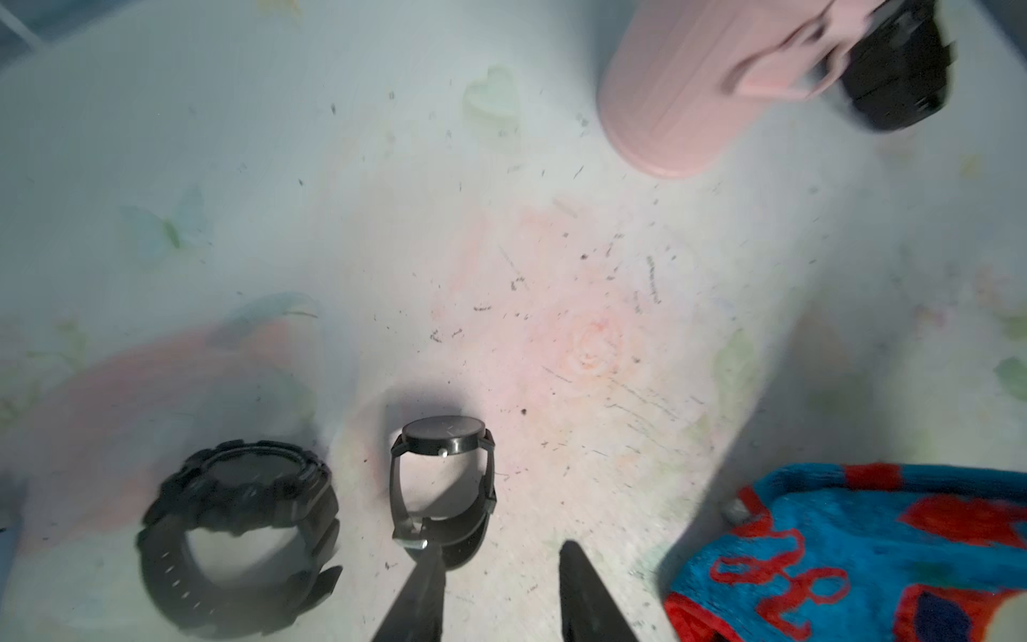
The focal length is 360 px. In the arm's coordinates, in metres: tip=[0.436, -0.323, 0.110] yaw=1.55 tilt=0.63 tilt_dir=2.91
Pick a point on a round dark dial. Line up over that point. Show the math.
Round dark dial: pixel (438, 436)
Going straight down, the gripper lands at: (475, 475)
Offset right in the image ≈ -0.018 m
Offset up in the image ≈ 0.022 m
Image right, in the arm's axes = (cos(yaw), sin(yaw)) = (cos(1.55), sin(1.55)) = (0.021, 1.000)
Image up, in the arm's axes = (-sin(yaw), cos(yaw)) = (-1.000, 0.021)
Move = offset right × image right + offset up × image up = -0.018 × (0.021, 1.000) + 0.022 × (-1.000, 0.021) = (-0.022, -0.018) m
Target = tip + move = (0.436, -0.323) + (-0.022, -0.018) = (0.414, -0.341) m
Length of the move = √((-0.022)² + (-0.018)²) = 0.028 m
Lined up before moving (within 0.02 m)? 0.028 ≥ 0.02, so no
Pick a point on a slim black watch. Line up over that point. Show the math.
Slim black watch: pixel (441, 483)
Going straight down, the gripper lands at: (475, 475)
Offset right in the image ≈ -0.018 m
Offset up in the image ≈ -0.003 m
Image right, in the arm's axes = (cos(yaw), sin(yaw)) = (cos(1.55), sin(1.55)) = (0.021, 1.000)
Image up, in the arm's axes = (-sin(yaw), cos(yaw)) = (-1.000, 0.021)
Move = offset right × image right + offset up × image up = -0.018 × (0.021, 1.000) + (-0.003) × (-1.000, 0.021) = (0.003, -0.018) m
Target = tip + move = (0.436, -0.323) + (0.003, -0.018) = (0.439, -0.341) m
Length of the move = √(0.003² + (-0.018)²) = 0.018 m
Lined up before moving (within 0.02 m)? 0.018 < 0.02, so yes
